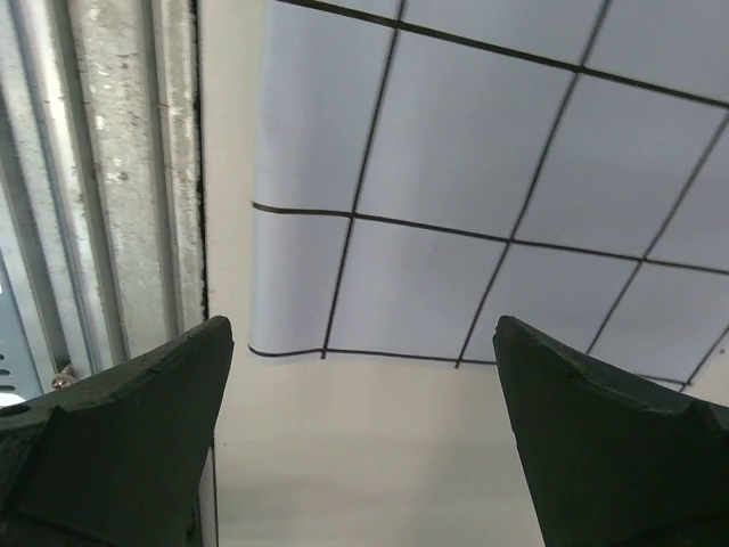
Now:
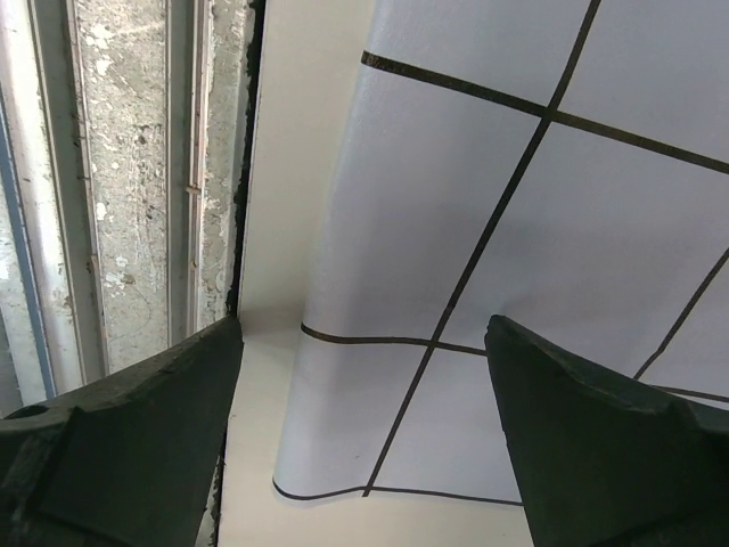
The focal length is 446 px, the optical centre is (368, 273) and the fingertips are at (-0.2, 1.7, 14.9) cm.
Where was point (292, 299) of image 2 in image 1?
[243, 180]
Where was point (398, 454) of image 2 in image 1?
[345, 319]
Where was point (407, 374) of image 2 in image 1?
[337, 243]
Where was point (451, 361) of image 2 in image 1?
[369, 230]
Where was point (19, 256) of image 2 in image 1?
[46, 161]
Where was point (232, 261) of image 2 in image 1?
[197, 156]
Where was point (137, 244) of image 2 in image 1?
[128, 147]
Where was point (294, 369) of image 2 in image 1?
[253, 240]
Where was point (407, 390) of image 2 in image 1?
[340, 259]
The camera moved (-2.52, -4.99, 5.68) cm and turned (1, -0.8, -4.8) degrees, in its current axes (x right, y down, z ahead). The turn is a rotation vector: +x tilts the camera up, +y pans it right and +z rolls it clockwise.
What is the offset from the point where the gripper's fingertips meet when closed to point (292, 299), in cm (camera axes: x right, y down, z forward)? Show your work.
Match in image 1: (243, 180)
Lens distortion: small
With the camera's turn undone = (243, 180) rotated by (-1, 0.8, 4.8) degrees = (258, 179)
Parallax in y = 179 - 299 = -120 px
Pixels from centre = 179 - 273 = -94 px
Depth = (focal length * move down - pixels from centre * move ahead) / parallax = (446 * (-4.99) - (-94) * 5.68) / (-120) = (-2225.54 - (-533.92)) / (-120) = -1691.62 / (-120) = 14.1 cm
Right of the camera = (x - centre x) * depth / focal length = (292 - 368) * 14.1 / 446 = -2.4 cm
Down from the camera = (y - centre y) * depth / focal length = (299 - 273) * 14.1 / 446 = 0.8 cm
Offset = (right, down, depth) - fingertips = (-2.4, 0.8, 14.1) - (-0.2, 1.7, 14.9) = (-2.2, -0.9, -0.8) cm
Is that point where the fingertips would close? maybe
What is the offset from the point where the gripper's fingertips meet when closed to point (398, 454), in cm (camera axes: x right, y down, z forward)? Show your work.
Match in image 1: (345, 319)
Lens distortion: small
With the camera's turn undone = (345, 319) rotated by (-1, 0.8, 4.8) degrees = (347, 325)
Parallax in y = 325 - 454 = -129 px
Pixels from centre = 325 - 273 = 52 px
Depth = (focal length * move down - pixels from centre * move ahead) / parallax = (446 * (-4.99) - 52 * 5.68) / (-129) = (-2225.54 - 295.36) / (-129) = -2520.9 / (-129) = 19.5 cm
Right of the camera = (x - centre x) * depth / focal length = (398 - 368) * 19.5 / 446 = 1.3 cm
Down from the camera = (y - centre y) * depth / focal length = (454 - 273) * 19.5 / 446 = 7.9 cm
Offset = (right, down, depth) - fingertips = (1.3, 7.9, 19.5) - (-0.2, 1.7, 14.9) = (1.5, 6.2, 4.6) cm
Is that point where the fingertips would close? no
